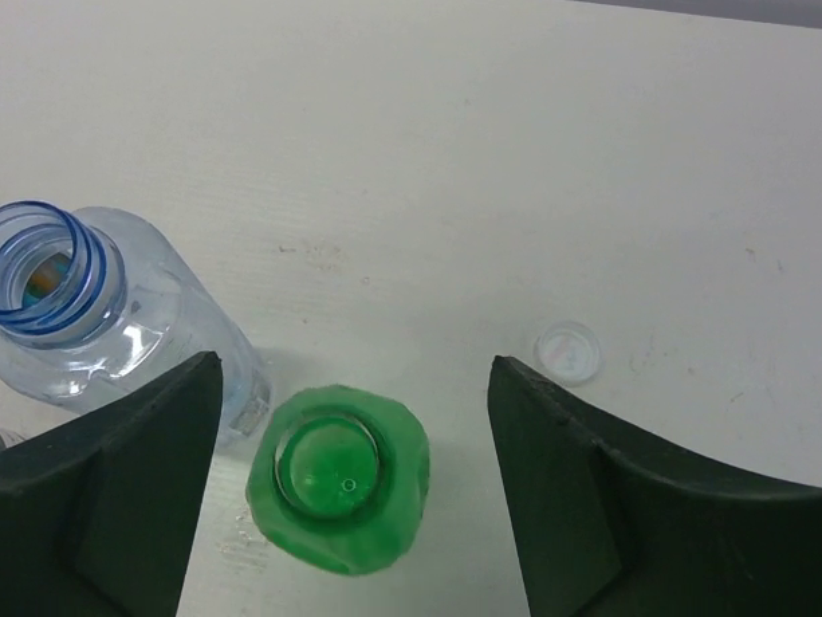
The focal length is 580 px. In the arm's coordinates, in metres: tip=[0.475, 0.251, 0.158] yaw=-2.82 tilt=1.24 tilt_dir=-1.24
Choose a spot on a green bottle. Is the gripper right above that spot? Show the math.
Green bottle: at (339, 468)
Where the gripper would land: (366, 440)
Offset right in the image ≈ -0.003 m
Offset up in the image ≈ -0.025 m
Image right, in the arm's axes = (cos(yaw), sin(yaw)) = (cos(-2.82), sin(-2.82)) = (-0.949, -0.316)
Image up, in the arm's axes = (-sin(yaw), cos(yaw)) = (0.316, -0.949)
Move = offset right × image right + offset up × image up = -0.003 × (-0.949, -0.316) + (-0.025) × (0.316, -0.949) = (-0.005, 0.025) m
Target = tip + move = (0.475, 0.251) + (-0.005, 0.025) = (0.470, 0.276) m
Distance to move = √((-0.005)² + 0.025²) = 0.025 m
Lined up (within 0.02 m)? 0.025 ≥ 0.02, so no
